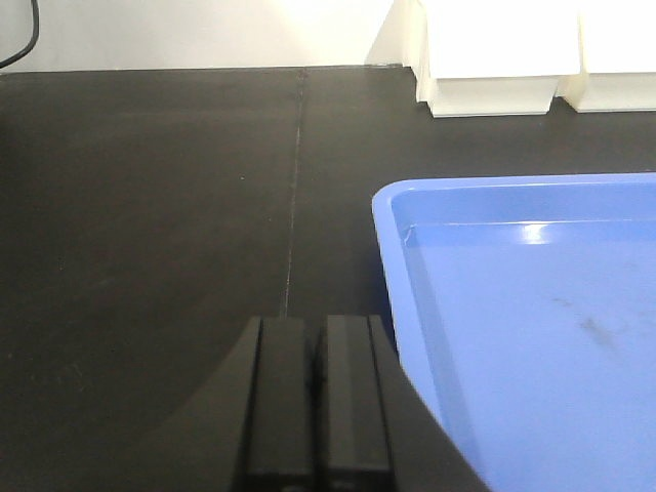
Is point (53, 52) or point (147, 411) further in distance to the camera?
point (53, 52)

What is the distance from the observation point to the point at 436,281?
342 mm

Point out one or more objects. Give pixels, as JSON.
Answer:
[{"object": "blue tray", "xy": [395, 219]}]

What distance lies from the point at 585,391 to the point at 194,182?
344mm

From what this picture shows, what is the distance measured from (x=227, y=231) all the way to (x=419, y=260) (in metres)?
0.15

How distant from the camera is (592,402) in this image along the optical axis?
10.29 inches

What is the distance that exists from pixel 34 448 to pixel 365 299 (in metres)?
0.20

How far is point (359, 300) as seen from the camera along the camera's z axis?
1.071 feet

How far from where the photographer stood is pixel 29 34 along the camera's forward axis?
732mm

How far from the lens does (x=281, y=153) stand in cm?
50.9

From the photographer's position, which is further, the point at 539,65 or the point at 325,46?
the point at 325,46

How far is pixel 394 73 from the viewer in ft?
2.31

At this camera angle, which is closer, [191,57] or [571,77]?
[571,77]

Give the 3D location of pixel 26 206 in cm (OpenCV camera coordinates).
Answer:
(-24.9, -1.5, 43.9)

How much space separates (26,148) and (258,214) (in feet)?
0.97

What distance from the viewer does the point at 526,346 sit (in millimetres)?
292

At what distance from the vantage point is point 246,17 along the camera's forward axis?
0.71 meters

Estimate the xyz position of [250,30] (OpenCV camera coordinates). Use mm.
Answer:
(-92, -276, 723)
